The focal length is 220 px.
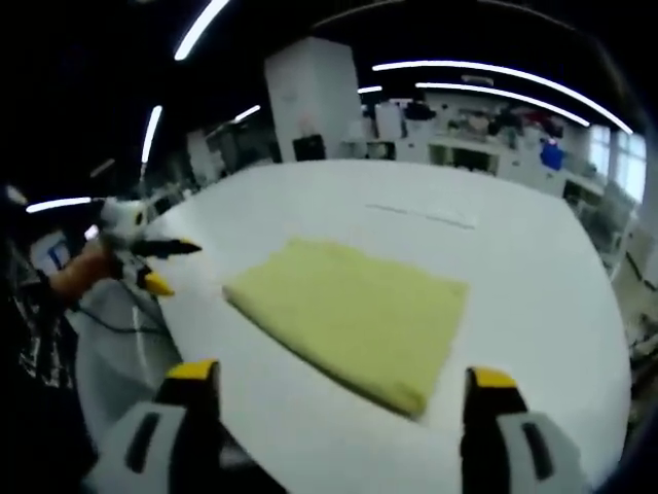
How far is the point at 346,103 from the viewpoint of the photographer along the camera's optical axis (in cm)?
260.0

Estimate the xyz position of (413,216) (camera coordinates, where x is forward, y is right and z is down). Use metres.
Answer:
(0.510, 0.191, -0.126)

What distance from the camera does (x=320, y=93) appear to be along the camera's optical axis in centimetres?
219.7

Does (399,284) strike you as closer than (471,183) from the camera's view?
Yes

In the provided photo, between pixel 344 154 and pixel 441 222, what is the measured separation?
2.87 metres

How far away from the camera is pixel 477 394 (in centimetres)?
6.8

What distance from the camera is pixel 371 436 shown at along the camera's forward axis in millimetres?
163

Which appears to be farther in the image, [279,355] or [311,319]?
[311,319]

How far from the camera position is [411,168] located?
0.92 m

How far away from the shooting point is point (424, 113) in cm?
328.3

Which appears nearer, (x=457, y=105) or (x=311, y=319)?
(x=311, y=319)

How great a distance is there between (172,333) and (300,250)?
315 mm

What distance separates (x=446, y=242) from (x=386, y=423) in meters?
0.36

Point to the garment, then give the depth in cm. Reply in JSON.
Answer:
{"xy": [355, 314], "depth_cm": 29.5}

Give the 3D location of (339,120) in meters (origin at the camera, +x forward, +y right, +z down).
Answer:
(2.624, 0.025, -2.124)

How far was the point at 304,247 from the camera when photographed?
45.2 cm

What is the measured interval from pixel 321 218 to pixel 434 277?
34.6 centimetres

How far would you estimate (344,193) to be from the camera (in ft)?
2.31
